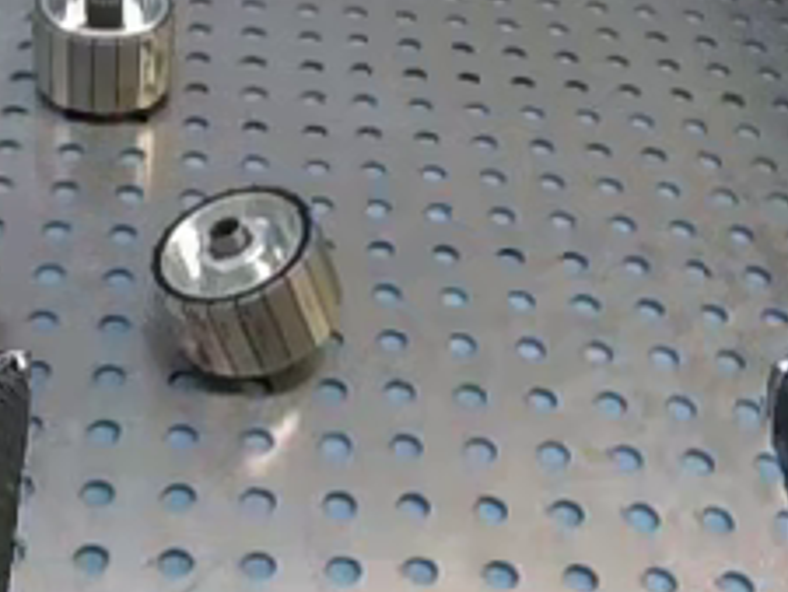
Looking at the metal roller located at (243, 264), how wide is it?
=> Roughly 3.4 cm.
